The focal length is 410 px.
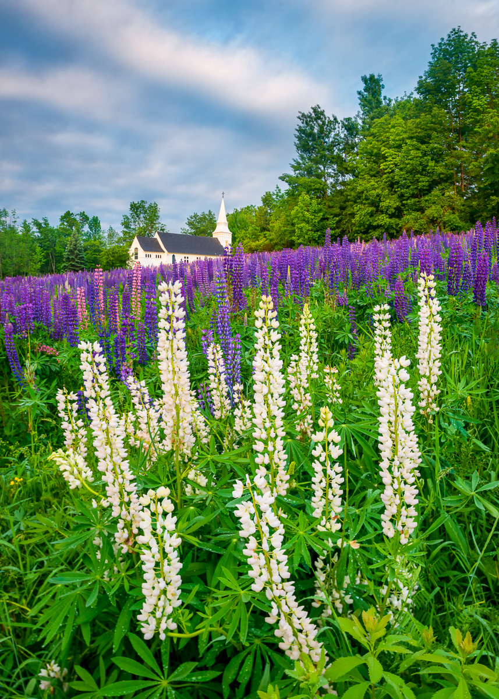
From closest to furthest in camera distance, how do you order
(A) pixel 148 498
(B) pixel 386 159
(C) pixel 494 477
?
1. (A) pixel 148 498
2. (C) pixel 494 477
3. (B) pixel 386 159

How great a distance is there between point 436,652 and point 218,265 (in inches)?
260

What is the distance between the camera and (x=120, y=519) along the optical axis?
1643mm

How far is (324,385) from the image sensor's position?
10.2ft

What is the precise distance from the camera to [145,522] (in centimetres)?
119

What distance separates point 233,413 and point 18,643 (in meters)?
1.62

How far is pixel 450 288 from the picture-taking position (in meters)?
5.29

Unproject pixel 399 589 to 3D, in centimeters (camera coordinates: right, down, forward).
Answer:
(54, 86, 146)

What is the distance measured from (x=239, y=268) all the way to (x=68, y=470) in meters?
3.31

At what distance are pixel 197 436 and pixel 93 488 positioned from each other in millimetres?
652

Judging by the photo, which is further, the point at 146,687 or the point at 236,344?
the point at 236,344

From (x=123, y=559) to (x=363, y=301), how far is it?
16.8ft

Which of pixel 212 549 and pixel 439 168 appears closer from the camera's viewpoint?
pixel 212 549

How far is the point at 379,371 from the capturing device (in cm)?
251

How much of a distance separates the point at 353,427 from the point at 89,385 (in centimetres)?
136

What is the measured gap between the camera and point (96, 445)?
166cm

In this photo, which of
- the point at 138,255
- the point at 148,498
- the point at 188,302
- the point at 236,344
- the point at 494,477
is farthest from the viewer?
the point at 138,255

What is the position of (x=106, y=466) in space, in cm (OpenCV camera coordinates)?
(-57, 47, 163)

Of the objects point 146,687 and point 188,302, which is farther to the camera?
point 188,302

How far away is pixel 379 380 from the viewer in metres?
2.57

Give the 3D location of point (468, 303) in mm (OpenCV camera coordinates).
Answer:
(2730, -570, 5082)

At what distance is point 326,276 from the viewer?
710 cm

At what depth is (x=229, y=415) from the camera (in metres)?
2.73
